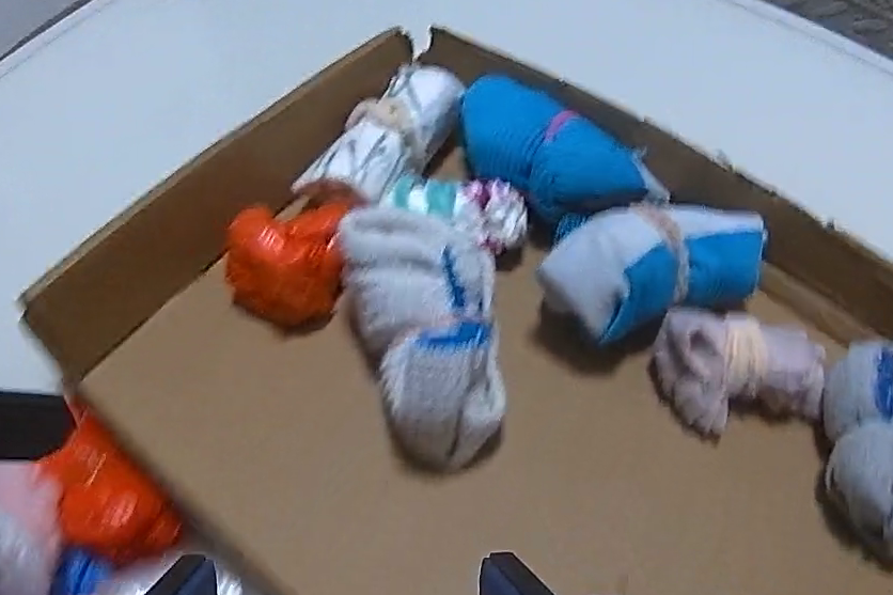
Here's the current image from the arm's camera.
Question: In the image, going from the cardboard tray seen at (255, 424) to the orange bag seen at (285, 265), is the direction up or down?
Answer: up

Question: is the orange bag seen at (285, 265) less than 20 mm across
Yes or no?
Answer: no

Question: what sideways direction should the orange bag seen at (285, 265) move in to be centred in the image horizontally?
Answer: right

